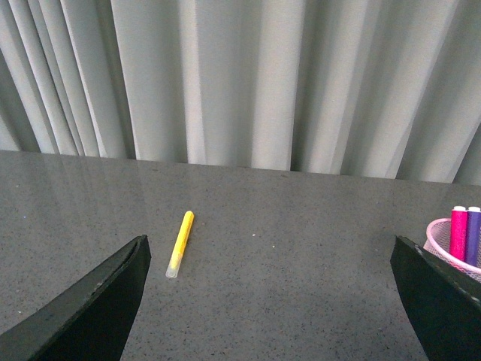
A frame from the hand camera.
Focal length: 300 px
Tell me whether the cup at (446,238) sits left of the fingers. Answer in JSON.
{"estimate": false}
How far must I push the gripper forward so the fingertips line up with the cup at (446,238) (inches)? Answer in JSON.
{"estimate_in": 8.9}
